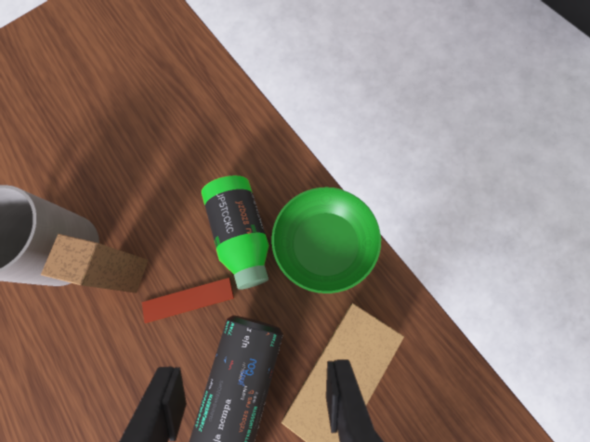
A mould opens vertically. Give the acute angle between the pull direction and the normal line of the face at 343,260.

0 deg

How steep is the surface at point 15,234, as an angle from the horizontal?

89 deg

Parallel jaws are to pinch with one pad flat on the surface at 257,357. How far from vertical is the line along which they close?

32 deg

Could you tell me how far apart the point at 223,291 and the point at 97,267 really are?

11 centimetres

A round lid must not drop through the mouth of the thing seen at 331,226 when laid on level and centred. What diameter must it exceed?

10 centimetres

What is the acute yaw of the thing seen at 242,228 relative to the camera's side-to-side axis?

72 deg

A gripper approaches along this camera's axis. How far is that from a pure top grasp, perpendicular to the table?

17 deg

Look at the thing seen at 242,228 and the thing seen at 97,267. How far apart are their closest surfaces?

8 centimetres

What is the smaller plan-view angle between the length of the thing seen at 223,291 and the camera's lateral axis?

15 deg

